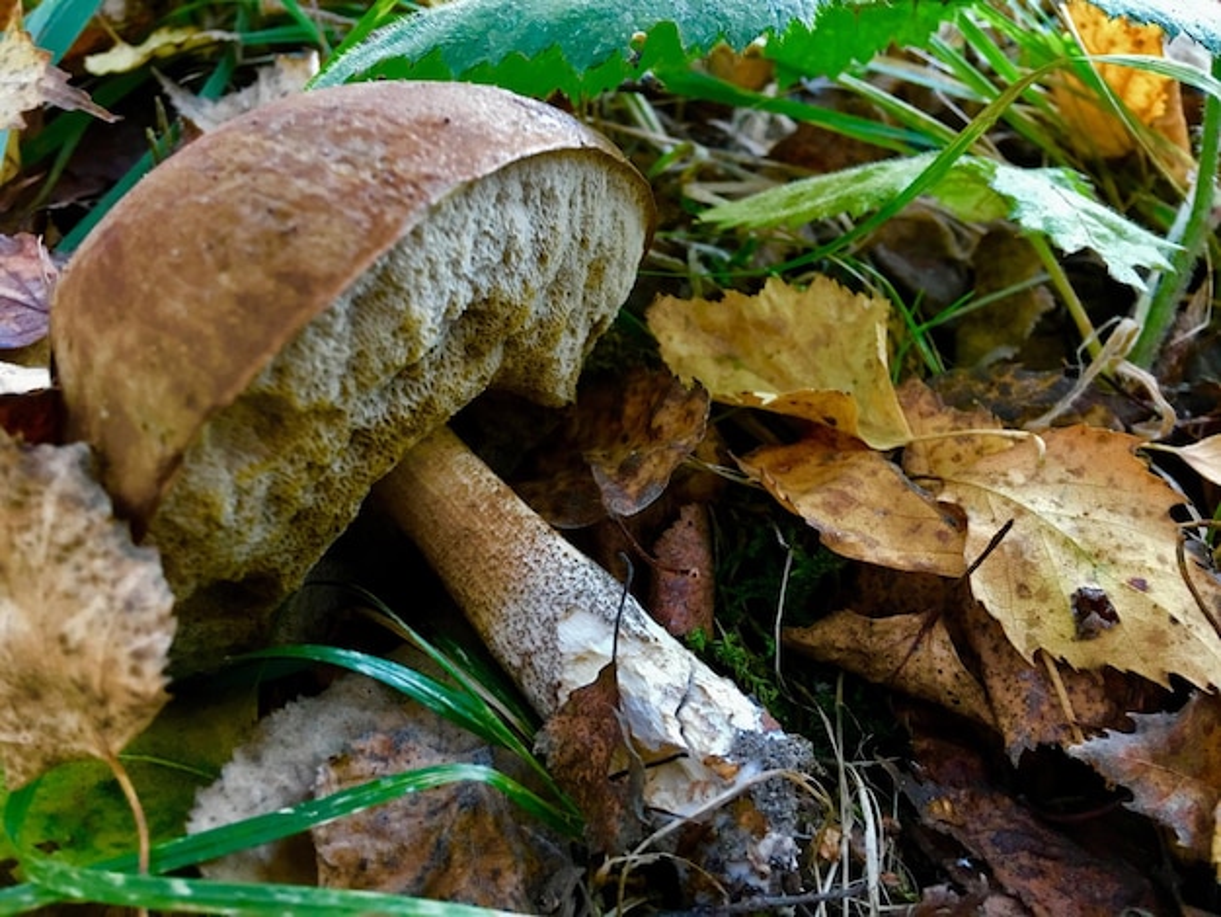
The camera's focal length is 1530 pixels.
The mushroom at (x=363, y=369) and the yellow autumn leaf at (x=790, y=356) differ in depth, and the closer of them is the mushroom.
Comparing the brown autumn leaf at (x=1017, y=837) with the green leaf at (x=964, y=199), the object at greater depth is the green leaf.
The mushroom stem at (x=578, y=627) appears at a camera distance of 22.9 centimetres.
